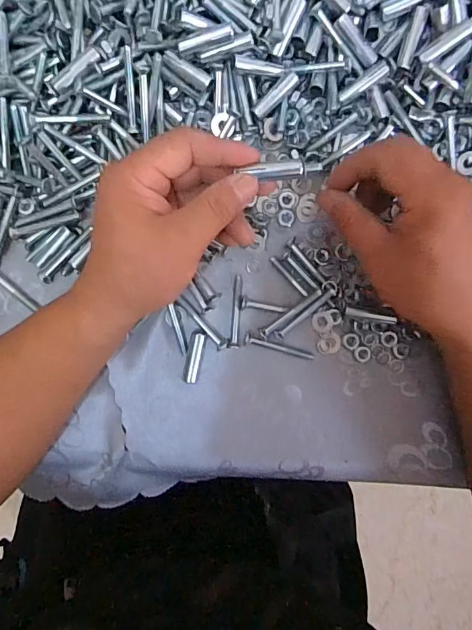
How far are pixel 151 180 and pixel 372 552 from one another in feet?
3.97

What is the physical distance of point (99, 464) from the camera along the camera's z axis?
0.34m

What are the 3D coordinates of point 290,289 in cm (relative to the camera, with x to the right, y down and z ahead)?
(4.2, -2.0, 35.0)

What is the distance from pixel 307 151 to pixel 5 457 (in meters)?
0.30

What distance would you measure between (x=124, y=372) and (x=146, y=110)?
0.638 feet

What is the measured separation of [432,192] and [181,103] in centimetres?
19.7

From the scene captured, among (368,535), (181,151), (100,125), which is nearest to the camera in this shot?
(181,151)

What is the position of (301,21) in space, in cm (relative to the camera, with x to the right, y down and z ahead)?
(4.7, -21.0, 32.0)

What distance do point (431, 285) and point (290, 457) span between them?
0.17 m

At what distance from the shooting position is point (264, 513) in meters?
0.51

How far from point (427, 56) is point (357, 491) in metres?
1.08

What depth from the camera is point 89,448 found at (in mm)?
343

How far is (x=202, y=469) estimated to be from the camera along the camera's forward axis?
350 millimetres

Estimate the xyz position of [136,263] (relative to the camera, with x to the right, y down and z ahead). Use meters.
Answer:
(-0.056, -0.029, 0.248)

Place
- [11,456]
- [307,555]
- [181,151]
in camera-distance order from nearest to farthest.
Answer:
[181,151] < [11,456] < [307,555]

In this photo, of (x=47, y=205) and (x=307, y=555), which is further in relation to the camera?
(x=307, y=555)

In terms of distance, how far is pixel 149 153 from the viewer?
0.805 ft

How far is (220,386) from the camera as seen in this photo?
34.8 centimetres

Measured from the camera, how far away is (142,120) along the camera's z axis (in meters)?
0.33

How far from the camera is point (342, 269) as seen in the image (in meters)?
0.35

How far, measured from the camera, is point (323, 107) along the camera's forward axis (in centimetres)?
33.9

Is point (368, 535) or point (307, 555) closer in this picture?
point (307, 555)
